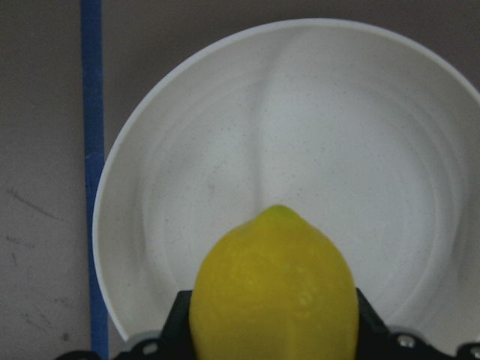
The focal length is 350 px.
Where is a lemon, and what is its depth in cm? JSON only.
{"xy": [274, 296], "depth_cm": 11.7}
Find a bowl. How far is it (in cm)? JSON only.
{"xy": [335, 120], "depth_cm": 17.3}
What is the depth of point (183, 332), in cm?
12.4
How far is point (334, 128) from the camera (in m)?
0.174
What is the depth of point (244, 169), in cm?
17.7
